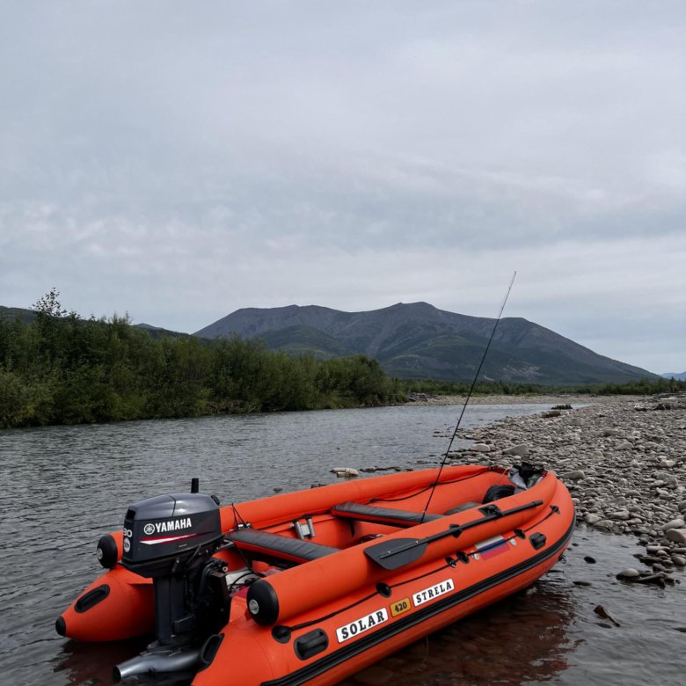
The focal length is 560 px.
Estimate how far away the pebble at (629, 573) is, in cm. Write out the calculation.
Edges: (616, 574), (640, 574)
Actual span ≈ 26.7 cm
Apparent span = 640 − 616 = 24 px
Depth = focal length × actual span / apparent span = 560 × 26.7 / 24 = 623.0 cm
